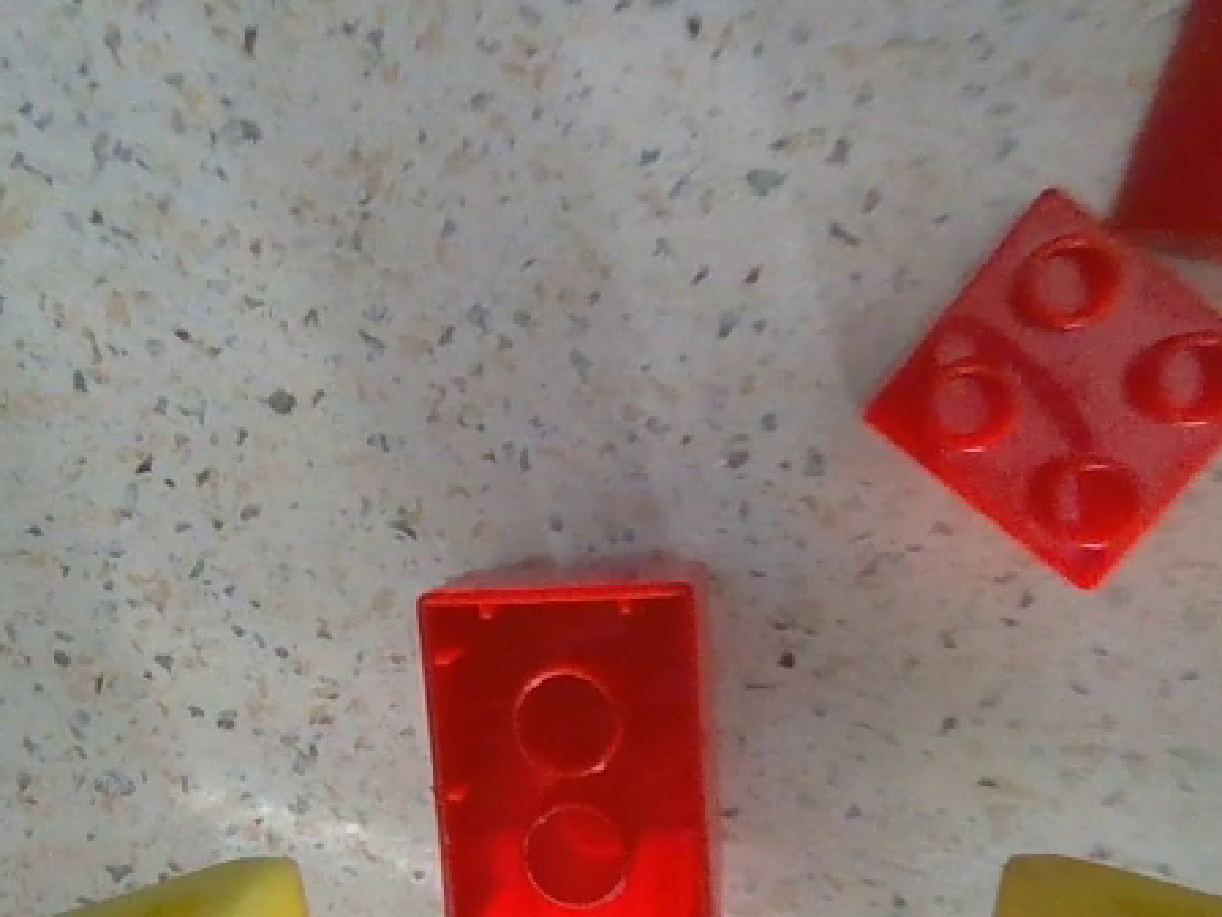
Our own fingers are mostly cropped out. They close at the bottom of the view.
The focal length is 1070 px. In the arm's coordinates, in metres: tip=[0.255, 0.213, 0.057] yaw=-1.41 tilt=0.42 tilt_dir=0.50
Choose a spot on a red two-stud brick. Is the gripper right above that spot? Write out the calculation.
Red two-stud brick: at (570, 782)
Where the gripper would land: (683, 806)
Offset right in the image: about -0.013 m
Offset up in the image: about 0.002 m
Image right, in the arm's axes = (cos(yaw), sin(yaw)) = (cos(-1.41), sin(-1.41)) = (0.160, -0.987)
Image up, in the arm's axes = (-sin(yaw), cos(yaw)) = (0.987, 0.160)
Move = offset right * image right + offset up * image up = -0.013 * (0.160, -0.987) + 0.002 * (0.987, 0.160) = (0.000, 0.013) m
New position = tip + move = (0.255, 0.213) + (0.000, 0.013) = (0.255, 0.226) m
Distance to move = sqrt(0.000^2 + 0.013^2) = 0.013 m
Lined up (within 0.02 m)? 0.013 < 0.02, so yes
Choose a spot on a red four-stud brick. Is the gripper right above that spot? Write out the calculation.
Red four-stud brick: at (1073, 387)
Where the gripper would land: (683, 806)
Offset right in the image: about 0.041 m
Offset up in the image: about 0.046 m
Image right, in the arm's axes = (cos(yaw), sin(yaw)) = (cos(-1.41), sin(-1.41)) = (0.160, -0.987)
Image up, in the arm's axes = (-sin(yaw), cos(yaw)) = (0.987, 0.160)
Move = offset right * image right + offset up * image up = 0.041 * (0.160, -0.987) + 0.046 * (0.987, 0.160) = (0.052, -0.033) m
New position = tip + move = (0.255, 0.213) + (0.052, -0.033) = (0.307, 0.180) m
Distance to move = sqrt(0.052^2 + (-0.033)^2) = 0.062 m
Lined up (within 0.02 m)? 0.062 >= 0.02, so no
